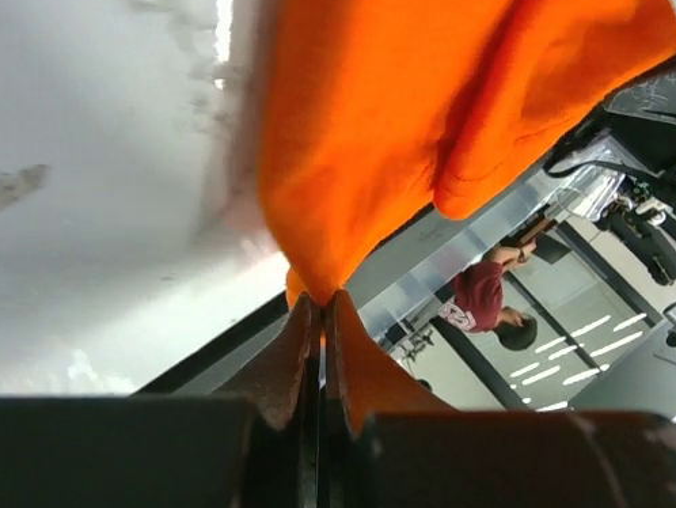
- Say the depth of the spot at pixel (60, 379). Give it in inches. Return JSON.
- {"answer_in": 5.4}
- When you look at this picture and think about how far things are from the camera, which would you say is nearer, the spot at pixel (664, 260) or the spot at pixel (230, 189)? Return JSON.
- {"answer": "spot at pixel (230, 189)"}
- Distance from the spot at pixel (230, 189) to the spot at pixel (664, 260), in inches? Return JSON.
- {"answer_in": 57.5}
